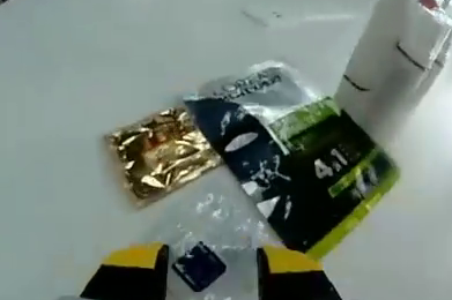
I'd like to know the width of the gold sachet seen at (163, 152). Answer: Close to 6.0 centimeters.
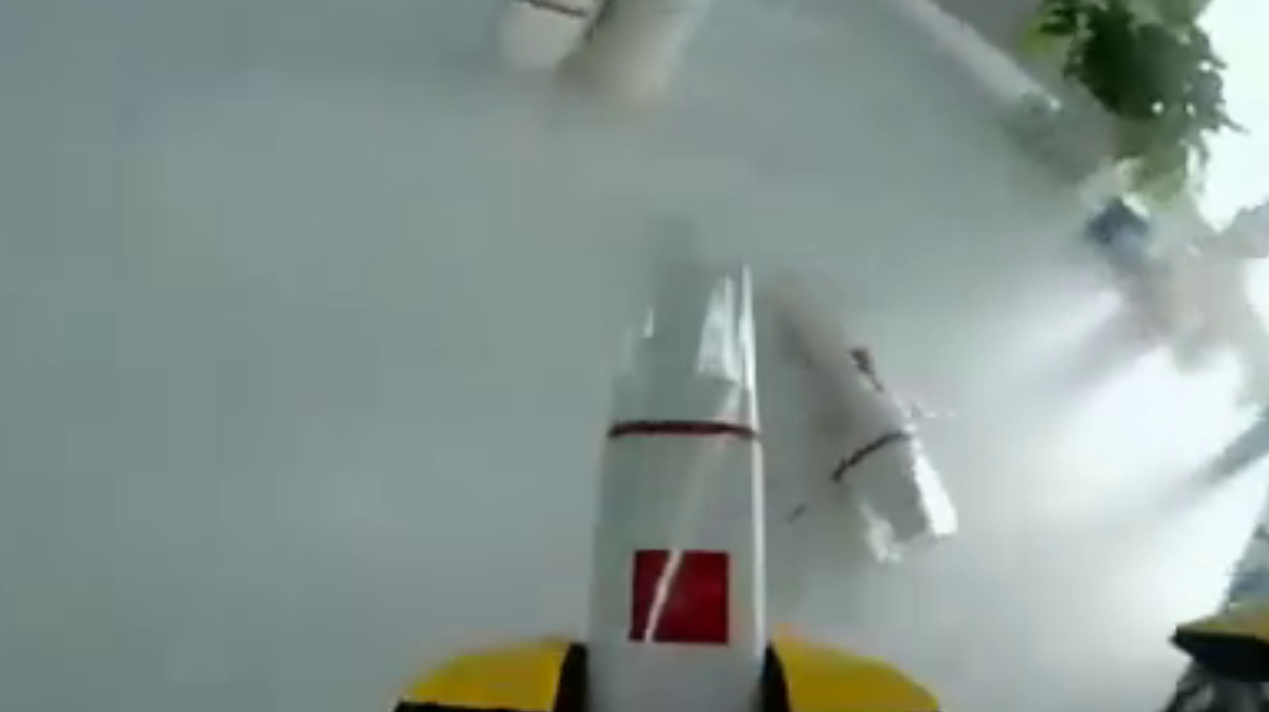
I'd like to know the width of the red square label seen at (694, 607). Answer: Close to 1.5 centimeters.
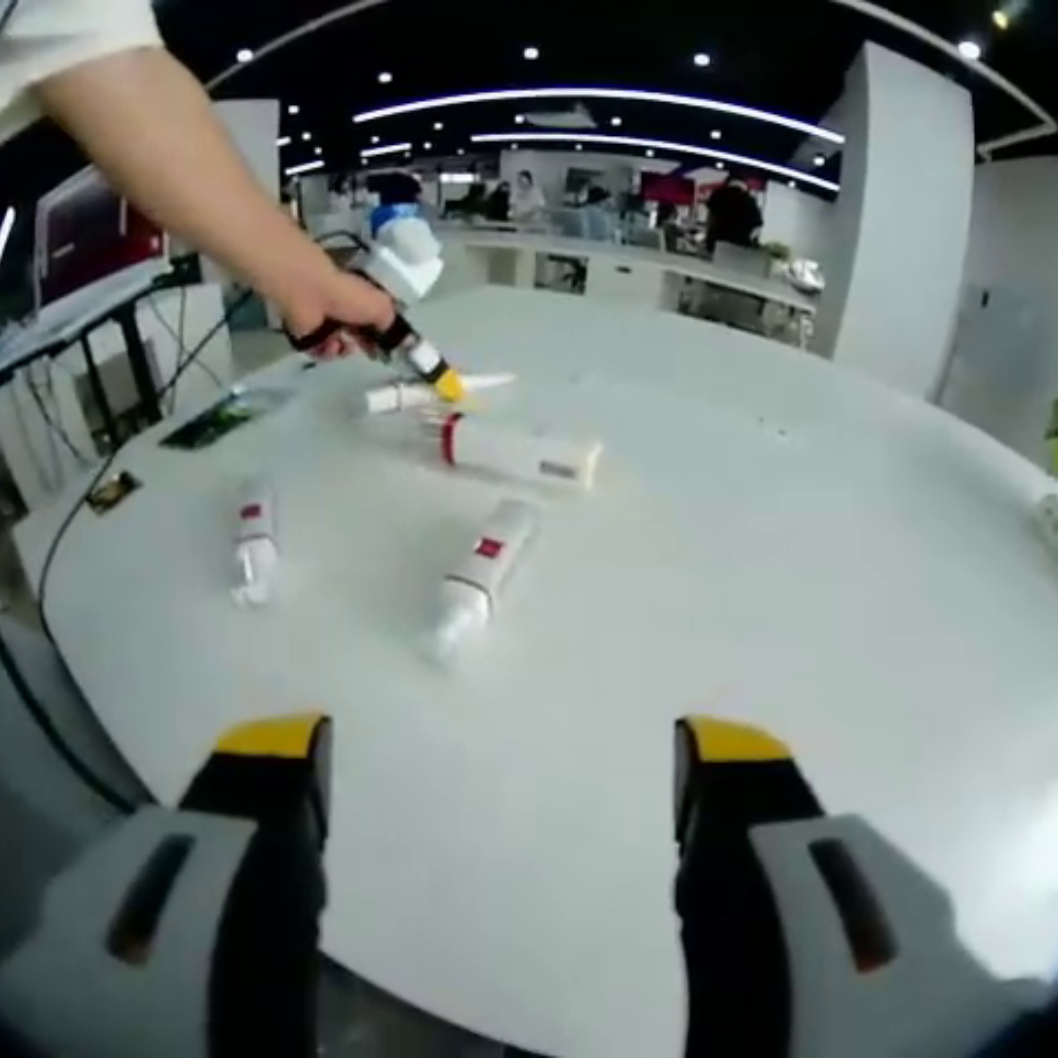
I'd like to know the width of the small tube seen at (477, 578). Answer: Close to 2.9 centimeters.
